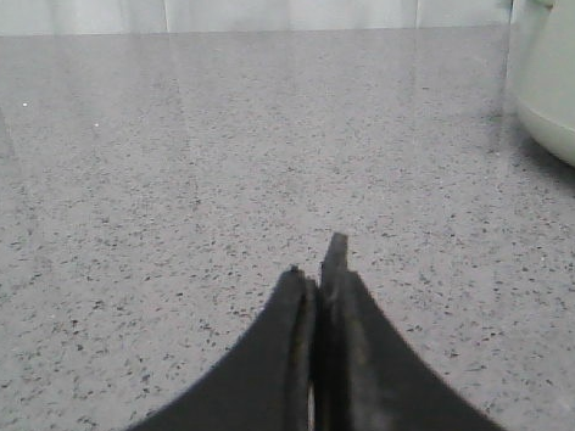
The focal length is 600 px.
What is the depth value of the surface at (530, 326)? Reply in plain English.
The distance from the camera to the surface at (530, 326) is 22.8 cm.
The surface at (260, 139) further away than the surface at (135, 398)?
yes
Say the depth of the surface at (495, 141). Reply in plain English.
In this image, the depth of the surface at (495, 141) is roughly 39.1 cm.
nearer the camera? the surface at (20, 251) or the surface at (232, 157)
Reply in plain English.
Looking at the surface at (20, 251) and the surface at (232, 157), the camera sits closer to the surface at (20, 251).
